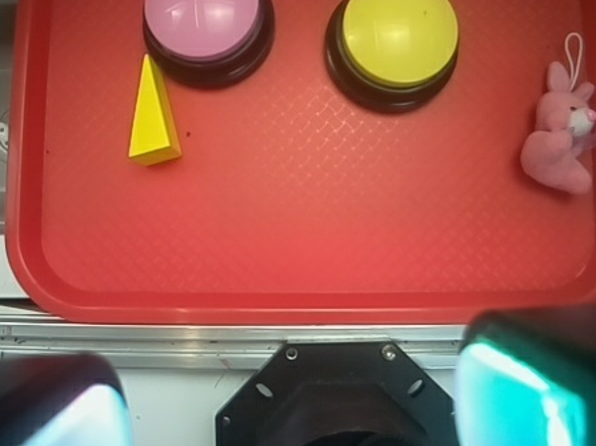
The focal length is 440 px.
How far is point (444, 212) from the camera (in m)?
0.30
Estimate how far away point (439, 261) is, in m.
0.30
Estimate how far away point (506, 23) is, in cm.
31.0
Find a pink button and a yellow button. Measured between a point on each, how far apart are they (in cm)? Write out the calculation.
Pink button: pixel (202, 4), depth ≈ 27.3 cm
Yellow button: pixel (400, 24), depth ≈ 27.3 cm
Offset in the image plane ≈ 12.6 cm
Depth offset = 27.3 − 27.3 = 0.0 cm
Straight-line distance = √(offset in the image plane² + depth offset²) = √(12.6² + 0.0²) = 12.6 cm
